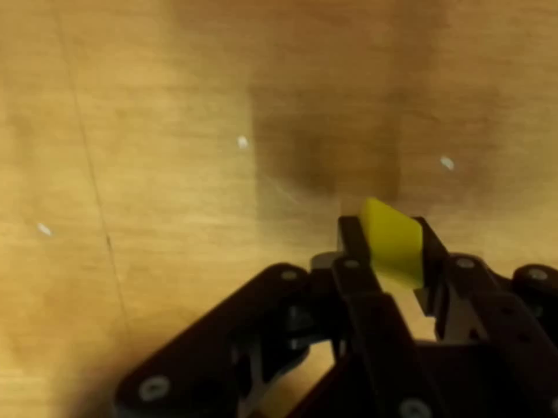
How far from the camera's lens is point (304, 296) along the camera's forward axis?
0.381 ft

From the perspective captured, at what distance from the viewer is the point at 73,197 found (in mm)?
193

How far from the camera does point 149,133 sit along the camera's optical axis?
177mm

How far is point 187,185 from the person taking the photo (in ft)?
0.606

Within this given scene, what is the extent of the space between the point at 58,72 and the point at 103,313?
115mm

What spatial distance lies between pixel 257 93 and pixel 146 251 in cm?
9.0

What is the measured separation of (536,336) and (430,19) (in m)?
0.113

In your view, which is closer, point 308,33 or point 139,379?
point 139,379

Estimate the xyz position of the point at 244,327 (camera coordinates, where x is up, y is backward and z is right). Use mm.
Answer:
(-27, -97, -8)

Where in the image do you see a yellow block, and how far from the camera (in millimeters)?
(394, 247), 143 millimeters

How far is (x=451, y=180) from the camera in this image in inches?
6.75

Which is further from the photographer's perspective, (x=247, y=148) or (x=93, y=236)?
(x=93, y=236)

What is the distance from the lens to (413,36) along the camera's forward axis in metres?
0.151

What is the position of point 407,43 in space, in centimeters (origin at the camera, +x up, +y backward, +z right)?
(6.0, -15.2, 4.7)

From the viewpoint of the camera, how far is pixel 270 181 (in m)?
0.180

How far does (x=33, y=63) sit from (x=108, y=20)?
3.6 cm

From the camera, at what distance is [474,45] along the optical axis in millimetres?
150

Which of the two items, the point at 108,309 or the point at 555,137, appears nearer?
the point at 555,137
